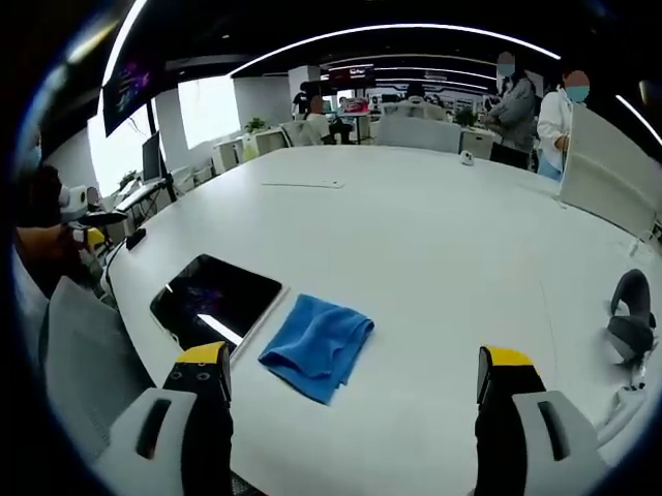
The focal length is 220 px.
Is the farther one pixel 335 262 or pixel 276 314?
pixel 335 262

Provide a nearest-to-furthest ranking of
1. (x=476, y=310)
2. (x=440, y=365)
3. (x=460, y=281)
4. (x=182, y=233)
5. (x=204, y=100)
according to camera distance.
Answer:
1. (x=440, y=365)
2. (x=476, y=310)
3. (x=460, y=281)
4. (x=182, y=233)
5. (x=204, y=100)

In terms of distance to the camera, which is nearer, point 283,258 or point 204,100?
point 283,258

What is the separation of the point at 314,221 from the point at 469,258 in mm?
283

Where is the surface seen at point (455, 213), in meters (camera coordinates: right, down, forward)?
(0.238, -0.079, 0.403)

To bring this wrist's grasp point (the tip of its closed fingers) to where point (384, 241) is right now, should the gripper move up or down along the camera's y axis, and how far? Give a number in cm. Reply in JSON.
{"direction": "up", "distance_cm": 7.1}

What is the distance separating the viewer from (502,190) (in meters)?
0.502

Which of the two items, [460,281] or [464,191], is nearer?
[460,281]

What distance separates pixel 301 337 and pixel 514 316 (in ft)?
0.852

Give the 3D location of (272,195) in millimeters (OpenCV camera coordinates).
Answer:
(-183, -148, 549)

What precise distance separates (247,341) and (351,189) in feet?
1.395

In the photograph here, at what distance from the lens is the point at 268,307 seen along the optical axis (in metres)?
0.251

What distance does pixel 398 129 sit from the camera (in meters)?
0.988

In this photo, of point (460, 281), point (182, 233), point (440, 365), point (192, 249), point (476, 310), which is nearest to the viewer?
point (440, 365)

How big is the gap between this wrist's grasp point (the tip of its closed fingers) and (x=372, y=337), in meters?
0.095

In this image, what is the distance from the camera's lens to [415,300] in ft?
0.808

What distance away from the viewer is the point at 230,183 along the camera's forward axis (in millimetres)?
741

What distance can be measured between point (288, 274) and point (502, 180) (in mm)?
748

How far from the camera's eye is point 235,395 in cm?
16.4

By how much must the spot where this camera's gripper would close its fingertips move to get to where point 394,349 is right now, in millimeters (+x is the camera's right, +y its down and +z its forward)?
(43, 45, 72)

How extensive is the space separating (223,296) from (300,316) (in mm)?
122

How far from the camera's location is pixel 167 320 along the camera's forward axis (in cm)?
23.2

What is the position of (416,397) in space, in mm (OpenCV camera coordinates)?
(68, 133, 156)

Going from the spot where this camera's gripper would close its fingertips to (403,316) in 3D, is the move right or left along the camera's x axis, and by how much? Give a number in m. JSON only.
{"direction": "right", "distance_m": 0.059}

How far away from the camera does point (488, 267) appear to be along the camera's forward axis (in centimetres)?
27.4

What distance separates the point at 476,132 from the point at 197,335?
9.932ft

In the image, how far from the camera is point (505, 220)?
0.373 meters
